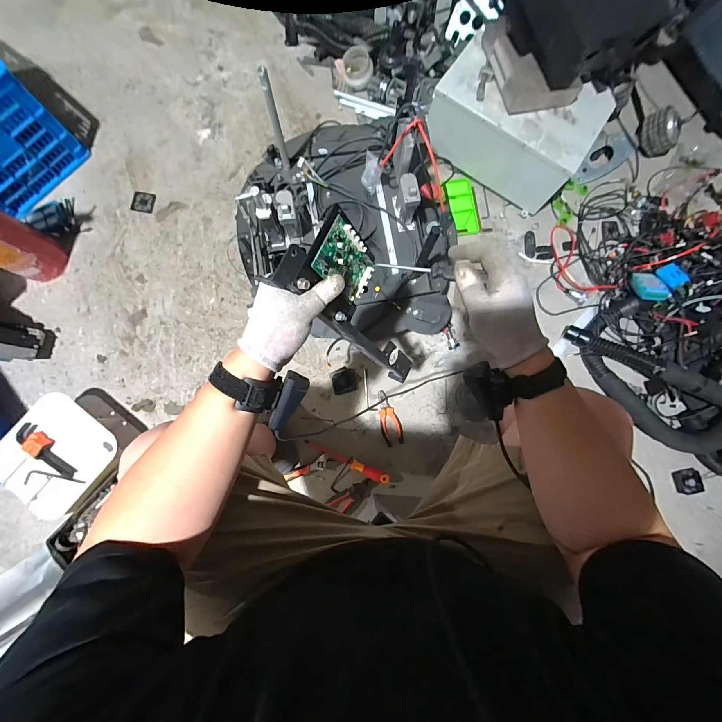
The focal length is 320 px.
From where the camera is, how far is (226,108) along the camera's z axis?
1059mm

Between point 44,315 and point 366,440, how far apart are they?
1.008 meters

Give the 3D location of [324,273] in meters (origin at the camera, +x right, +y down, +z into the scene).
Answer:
(-0.040, -0.097, 0.357)

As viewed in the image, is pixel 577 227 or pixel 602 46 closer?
pixel 602 46

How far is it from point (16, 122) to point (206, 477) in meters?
1.186

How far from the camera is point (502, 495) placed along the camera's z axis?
446 millimetres

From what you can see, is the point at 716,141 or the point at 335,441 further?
the point at 716,141

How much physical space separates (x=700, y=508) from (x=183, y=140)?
192.2cm

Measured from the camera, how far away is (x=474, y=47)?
87.2 cm

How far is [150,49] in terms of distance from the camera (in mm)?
1087

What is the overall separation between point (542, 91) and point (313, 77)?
2.367ft

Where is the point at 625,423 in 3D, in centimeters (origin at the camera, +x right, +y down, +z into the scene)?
(34.3, 8.0, 41.7)

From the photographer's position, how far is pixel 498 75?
2.725 ft

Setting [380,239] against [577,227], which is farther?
[577,227]

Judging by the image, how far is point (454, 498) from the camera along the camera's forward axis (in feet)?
1.637

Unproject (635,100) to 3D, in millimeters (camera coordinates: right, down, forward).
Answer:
(904, -858, 1059)

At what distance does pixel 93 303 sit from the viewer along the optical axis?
0.948 metres

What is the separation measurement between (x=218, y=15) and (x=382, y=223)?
1.011m

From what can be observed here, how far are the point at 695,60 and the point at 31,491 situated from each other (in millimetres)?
2185

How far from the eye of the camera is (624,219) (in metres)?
0.992

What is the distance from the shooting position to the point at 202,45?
1.090 m

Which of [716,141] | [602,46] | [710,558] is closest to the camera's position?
[602,46]

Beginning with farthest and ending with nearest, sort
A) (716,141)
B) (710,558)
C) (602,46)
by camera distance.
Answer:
(716,141), (710,558), (602,46)
